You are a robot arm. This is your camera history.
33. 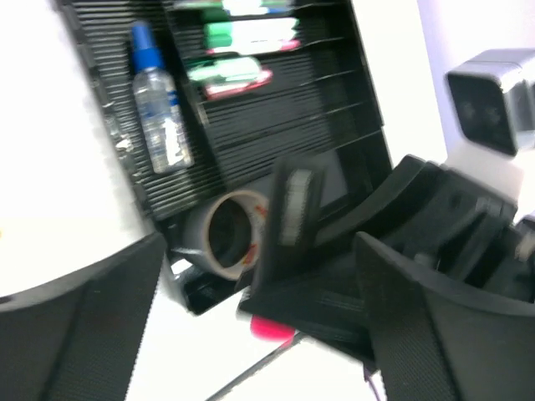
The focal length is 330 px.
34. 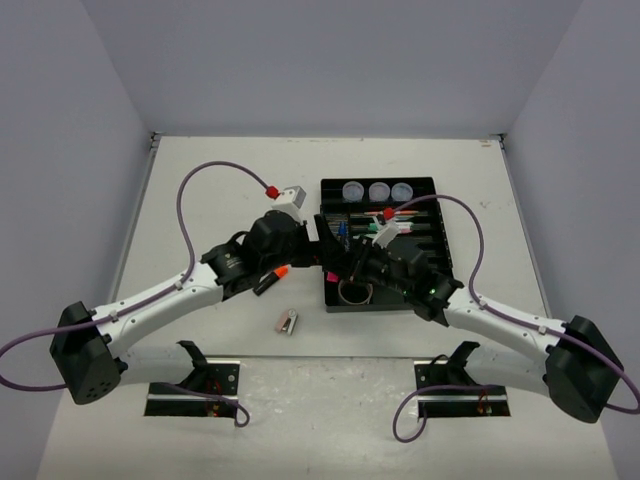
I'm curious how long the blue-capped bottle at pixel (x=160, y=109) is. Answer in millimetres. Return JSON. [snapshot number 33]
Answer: {"result_mm": 133}
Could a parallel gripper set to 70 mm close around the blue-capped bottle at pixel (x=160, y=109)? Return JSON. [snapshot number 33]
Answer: {"result": true}
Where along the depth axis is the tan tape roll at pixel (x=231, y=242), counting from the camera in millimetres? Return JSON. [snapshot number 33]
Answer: {"result_mm": 348}
